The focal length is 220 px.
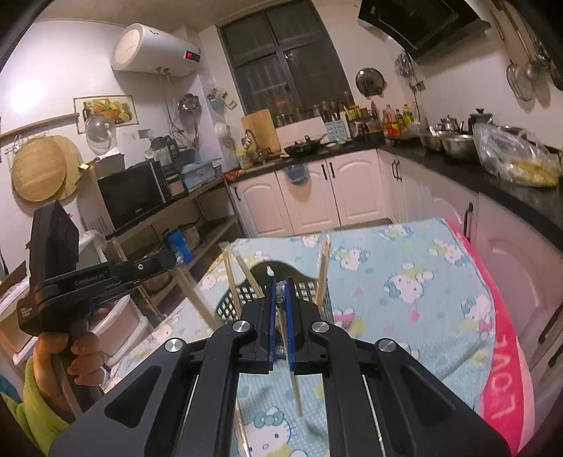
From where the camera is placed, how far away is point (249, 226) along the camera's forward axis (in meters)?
1.937

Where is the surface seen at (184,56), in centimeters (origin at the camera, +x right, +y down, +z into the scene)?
(-82.6, -152.4, 128.5)

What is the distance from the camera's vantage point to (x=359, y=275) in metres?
0.471

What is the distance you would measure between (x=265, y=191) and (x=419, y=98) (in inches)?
63.09

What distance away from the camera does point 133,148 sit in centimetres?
126.3

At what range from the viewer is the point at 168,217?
156.7cm

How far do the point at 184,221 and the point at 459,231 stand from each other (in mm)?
1840

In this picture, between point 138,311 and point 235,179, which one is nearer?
point 138,311

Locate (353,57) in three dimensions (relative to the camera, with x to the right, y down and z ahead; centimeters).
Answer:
(73.1, -172.0, 153.3)

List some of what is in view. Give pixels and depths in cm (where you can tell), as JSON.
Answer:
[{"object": "chopstick", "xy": [295, 390]}, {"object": "green basket", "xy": [228, 307], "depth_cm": 34.9}]

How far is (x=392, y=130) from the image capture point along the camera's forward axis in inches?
58.20

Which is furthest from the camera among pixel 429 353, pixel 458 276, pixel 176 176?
pixel 176 176

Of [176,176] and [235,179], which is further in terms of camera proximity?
[235,179]

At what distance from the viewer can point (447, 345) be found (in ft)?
0.731

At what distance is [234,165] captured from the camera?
2184 millimetres

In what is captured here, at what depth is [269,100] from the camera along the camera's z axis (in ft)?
6.783

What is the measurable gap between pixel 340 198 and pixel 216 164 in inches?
43.28

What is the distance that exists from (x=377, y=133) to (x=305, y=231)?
109.0cm
